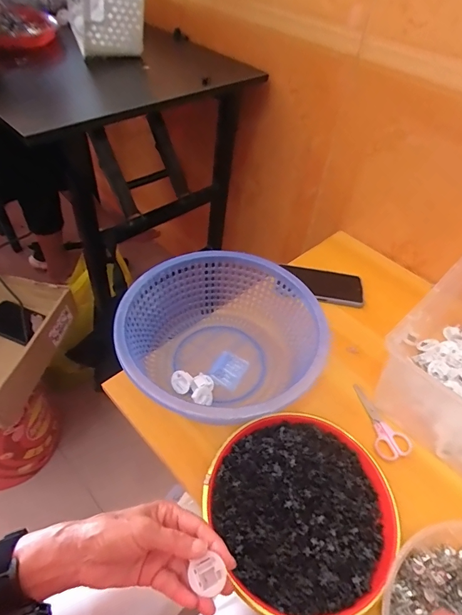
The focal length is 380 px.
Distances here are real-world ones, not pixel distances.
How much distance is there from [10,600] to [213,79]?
815 mm

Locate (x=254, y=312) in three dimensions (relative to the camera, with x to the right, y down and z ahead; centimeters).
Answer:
(3.9, 0.8, 64.5)

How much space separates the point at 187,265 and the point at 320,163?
443 mm

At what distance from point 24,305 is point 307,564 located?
0.70 meters

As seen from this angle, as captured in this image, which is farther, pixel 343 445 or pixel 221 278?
pixel 221 278

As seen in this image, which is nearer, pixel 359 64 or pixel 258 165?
pixel 359 64

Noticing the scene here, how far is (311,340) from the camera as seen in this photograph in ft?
1.74

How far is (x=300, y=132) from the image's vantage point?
0.87 metres

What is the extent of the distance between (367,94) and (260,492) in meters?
0.69

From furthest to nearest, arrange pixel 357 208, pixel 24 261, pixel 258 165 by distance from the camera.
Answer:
pixel 24 261
pixel 258 165
pixel 357 208

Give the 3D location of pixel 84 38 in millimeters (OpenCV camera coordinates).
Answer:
(-287, -529, 754)

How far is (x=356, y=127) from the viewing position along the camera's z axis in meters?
0.74

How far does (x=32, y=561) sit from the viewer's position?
31.5 centimetres

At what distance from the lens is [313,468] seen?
471mm

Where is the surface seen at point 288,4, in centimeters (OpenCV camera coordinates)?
(11.6, -60.9, 76.9)

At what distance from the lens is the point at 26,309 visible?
2.633 feet

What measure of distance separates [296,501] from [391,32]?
0.74 meters

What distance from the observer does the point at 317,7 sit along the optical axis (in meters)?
0.74

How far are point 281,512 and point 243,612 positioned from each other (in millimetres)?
121

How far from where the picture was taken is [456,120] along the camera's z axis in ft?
2.02

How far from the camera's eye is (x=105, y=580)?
0.32 meters

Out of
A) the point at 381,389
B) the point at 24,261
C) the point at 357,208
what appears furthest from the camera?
the point at 24,261

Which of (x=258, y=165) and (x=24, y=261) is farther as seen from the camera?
(x=24, y=261)
